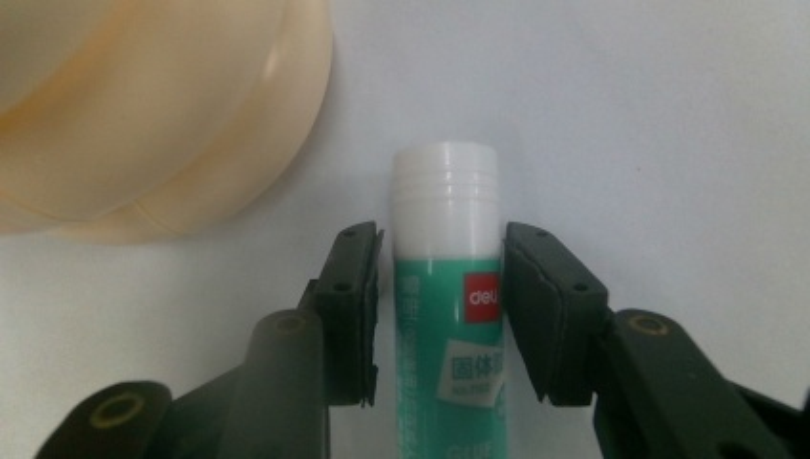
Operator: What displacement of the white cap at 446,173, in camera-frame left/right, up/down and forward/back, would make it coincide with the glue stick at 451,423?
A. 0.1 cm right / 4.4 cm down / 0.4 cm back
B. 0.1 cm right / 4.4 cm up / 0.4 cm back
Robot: A.
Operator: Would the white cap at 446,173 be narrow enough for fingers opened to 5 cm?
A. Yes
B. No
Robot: A.
